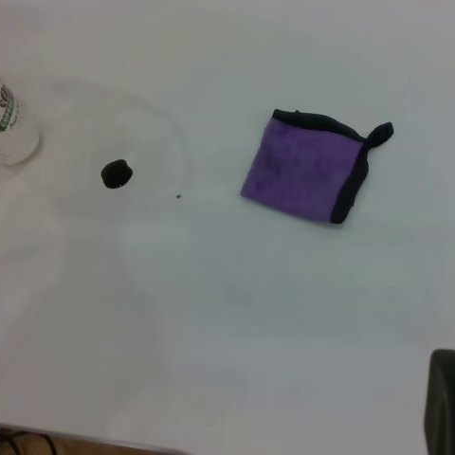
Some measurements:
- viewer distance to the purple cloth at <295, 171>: 59.3 cm
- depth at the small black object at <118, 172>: 61.1 cm
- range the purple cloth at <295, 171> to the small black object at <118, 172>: 18.7 cm
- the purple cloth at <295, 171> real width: 9.7 cm
